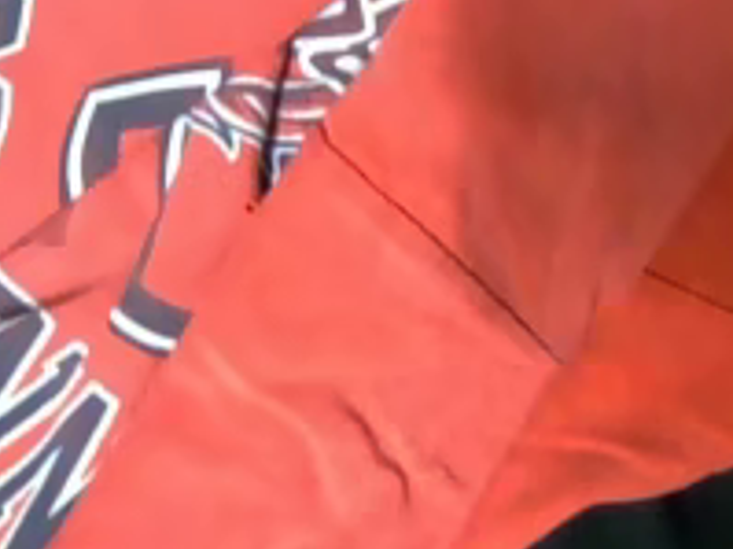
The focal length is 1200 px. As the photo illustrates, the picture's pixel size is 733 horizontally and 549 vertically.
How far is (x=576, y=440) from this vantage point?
232 mm

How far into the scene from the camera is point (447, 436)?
0.232 m

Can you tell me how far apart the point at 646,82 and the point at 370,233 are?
2.34 inches

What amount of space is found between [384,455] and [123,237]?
6.8 cm

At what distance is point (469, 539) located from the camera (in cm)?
23.4

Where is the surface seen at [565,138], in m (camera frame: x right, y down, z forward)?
(0.038, -0.025, 0.226)

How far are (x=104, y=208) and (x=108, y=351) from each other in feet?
0.094

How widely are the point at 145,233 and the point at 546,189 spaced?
0.264 feet

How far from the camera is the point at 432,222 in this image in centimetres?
22.9

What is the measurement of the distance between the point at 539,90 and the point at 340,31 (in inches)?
1.63

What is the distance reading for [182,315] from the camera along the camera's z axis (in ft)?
0.795

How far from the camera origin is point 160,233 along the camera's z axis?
0.805 ft

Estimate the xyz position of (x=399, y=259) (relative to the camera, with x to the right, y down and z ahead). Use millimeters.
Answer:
(7, -3, 230)

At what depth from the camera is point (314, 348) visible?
23.4 centimetres

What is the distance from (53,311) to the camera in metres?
0.254

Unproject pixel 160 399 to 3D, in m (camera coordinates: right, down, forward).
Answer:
(-0.039, 0.025, 0.242)

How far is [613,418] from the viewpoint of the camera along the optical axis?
231 mm

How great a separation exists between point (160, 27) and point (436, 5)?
56mm
